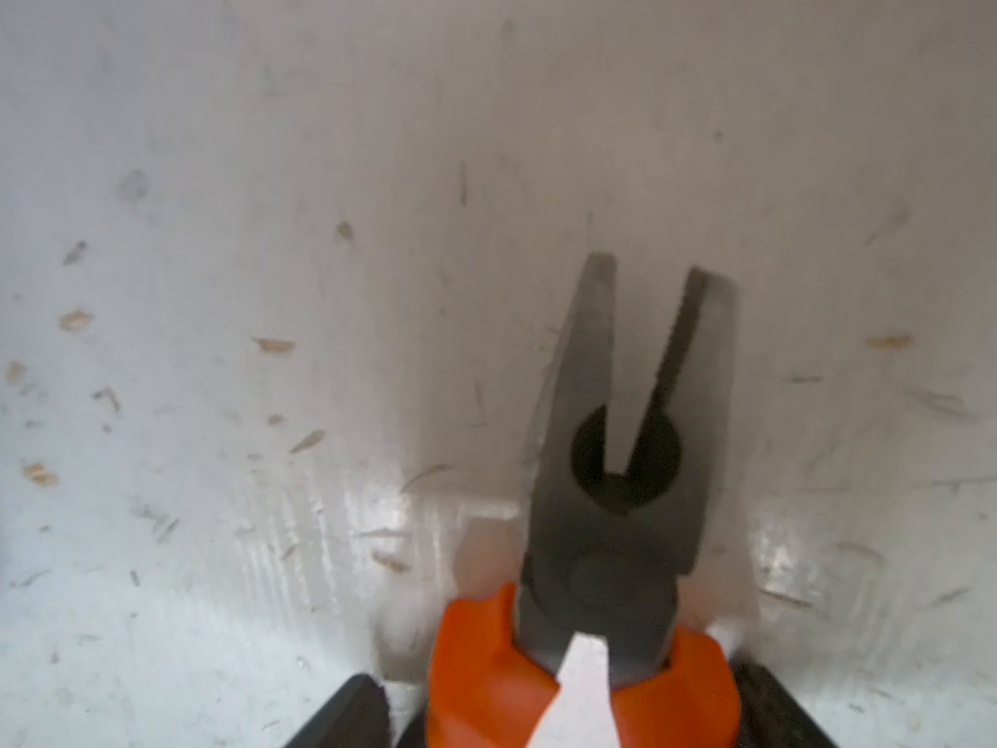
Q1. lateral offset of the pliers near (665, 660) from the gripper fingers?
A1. Right: 1.8 cm

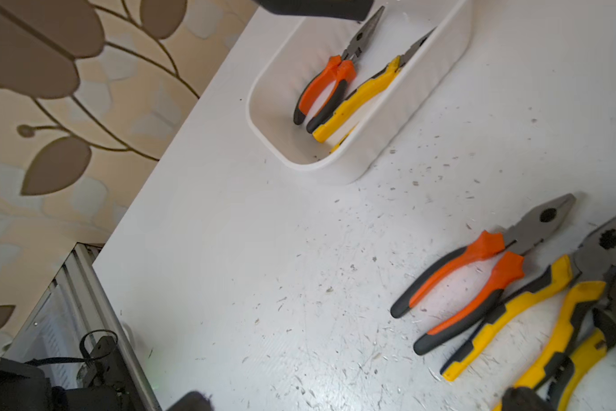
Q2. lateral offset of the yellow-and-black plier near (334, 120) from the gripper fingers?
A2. Left: 2.2 cm

